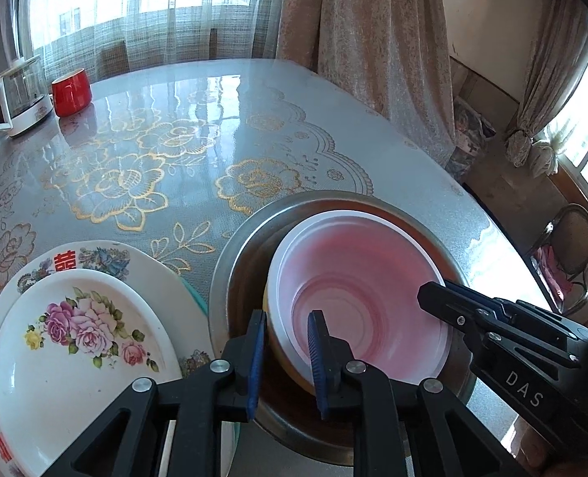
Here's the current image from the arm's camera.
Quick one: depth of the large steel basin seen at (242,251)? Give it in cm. ~13.8cm
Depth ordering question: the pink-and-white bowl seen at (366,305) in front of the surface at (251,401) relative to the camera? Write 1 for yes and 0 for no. 0
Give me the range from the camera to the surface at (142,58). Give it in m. ~0.642m
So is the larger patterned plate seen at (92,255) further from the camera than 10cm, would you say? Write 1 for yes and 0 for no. 1
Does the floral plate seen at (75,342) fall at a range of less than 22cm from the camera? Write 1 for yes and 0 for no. 1
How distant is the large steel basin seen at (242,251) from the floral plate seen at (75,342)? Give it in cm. ~13.1cm
